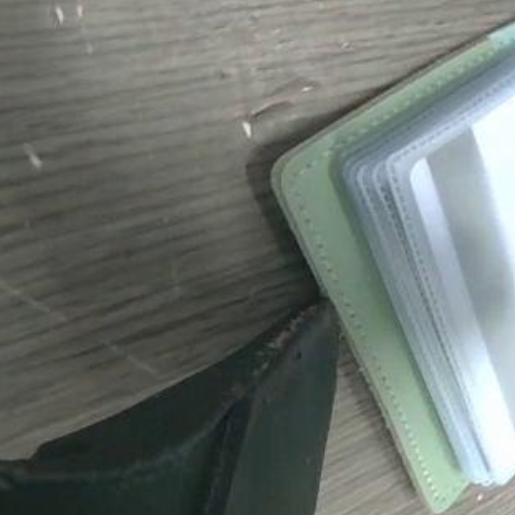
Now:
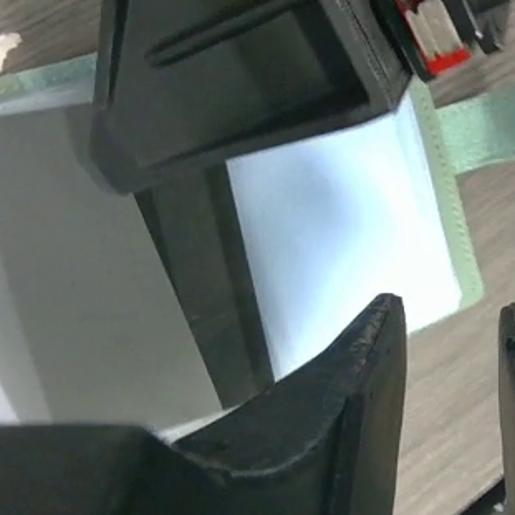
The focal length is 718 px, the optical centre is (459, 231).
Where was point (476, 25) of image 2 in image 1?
moved
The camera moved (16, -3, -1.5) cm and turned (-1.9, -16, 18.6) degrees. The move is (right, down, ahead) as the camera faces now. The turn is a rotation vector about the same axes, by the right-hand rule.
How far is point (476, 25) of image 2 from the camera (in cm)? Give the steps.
In image 1: it moved, so can't triangulate
Estimated depth ≈ 11.3 cm
